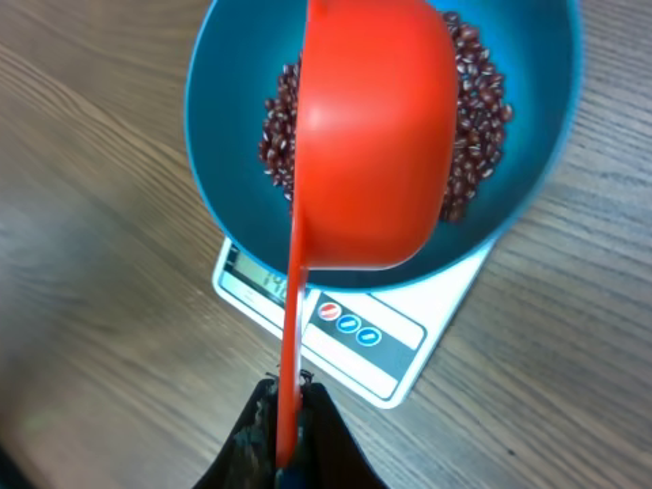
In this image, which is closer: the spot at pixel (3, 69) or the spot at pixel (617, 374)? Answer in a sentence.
Comparing the spot at pixel (3, 69) and the spot at pixel (617, 374), the smaller distance from the camera belongs to the spot at pixel (617, 374).
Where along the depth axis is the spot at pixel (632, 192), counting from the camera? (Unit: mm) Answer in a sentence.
From where the picture was taken, the spot at pixel (632, 192) is about 230 millimeters away.
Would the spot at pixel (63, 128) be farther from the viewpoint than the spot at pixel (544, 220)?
yep
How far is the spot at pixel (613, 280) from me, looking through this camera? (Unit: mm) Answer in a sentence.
The z-distance from the camera to the spot at pixel (613, 280) is 234 millimeters.
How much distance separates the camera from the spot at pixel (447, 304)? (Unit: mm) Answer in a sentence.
In this image, the depth of the spot at pixel (447, 304) is roughly 244 millimeters.
